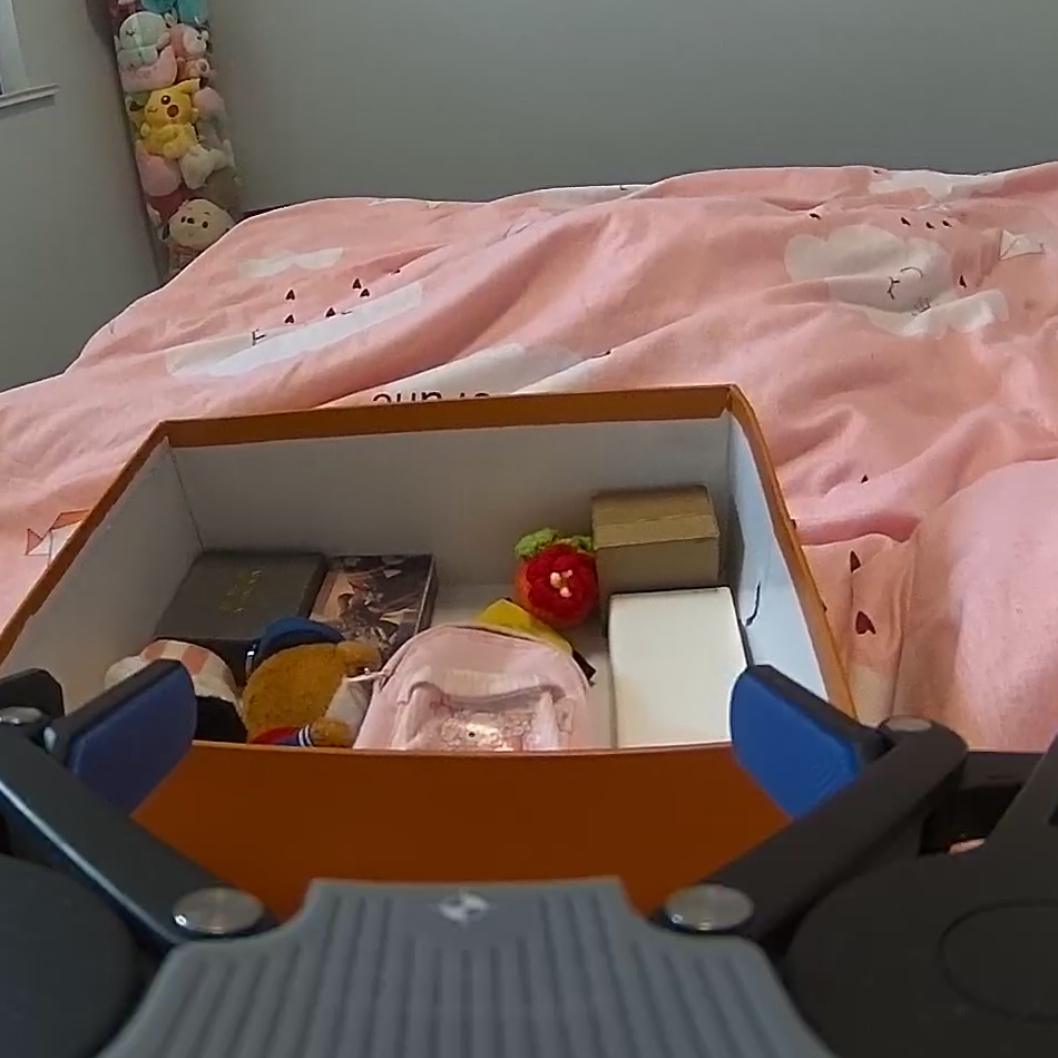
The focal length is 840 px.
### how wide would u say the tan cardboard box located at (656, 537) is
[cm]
5.9 cm.

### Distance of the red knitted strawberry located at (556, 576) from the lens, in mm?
388 mm.

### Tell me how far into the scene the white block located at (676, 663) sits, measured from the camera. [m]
0.350 m.

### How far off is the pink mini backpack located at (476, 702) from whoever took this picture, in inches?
12.1 in.

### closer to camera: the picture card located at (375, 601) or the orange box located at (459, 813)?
The orange box.

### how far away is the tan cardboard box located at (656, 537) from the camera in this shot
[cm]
38.0 cm.

